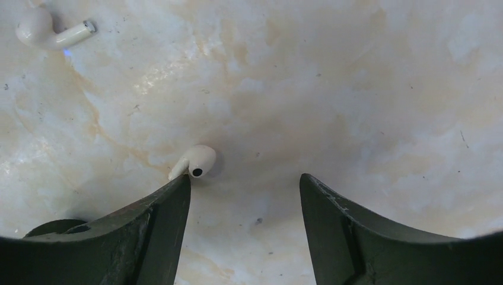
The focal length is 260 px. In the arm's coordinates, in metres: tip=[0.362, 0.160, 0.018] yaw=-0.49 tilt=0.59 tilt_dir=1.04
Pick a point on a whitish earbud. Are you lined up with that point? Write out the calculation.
Whitish earbud: at (35, 34)
Where the gripper would land: (244, 177)
Error right in the picture ≈ -0.096 m
Error up in the picture ≈ 0.076 m
Picture right, in the arm's axes = (cos(yaw), sin(yaw)) = (cos(-0.49), sin(-0.49)) = (0.882, -0.471)
Picture up, in the arm's axes = (-sin(yaw), cos(yaw)) = (0.471, 0.882)
Move = error right · picture right + error up · picture up = -0.096 · (0.882, -0.471) + 0.076 · (0.471, 0.882) = (-0.049, 0.112) m
Target = tip + move = (0.362, 0.160) + (-0.049, 0.112) = (0.313, 0.272) m
Length of the move = √((-0.049)² + 0.112²) = 0.122 m
Lined up (within 0.02 m)? 0.122 ≥ 0.02, so no
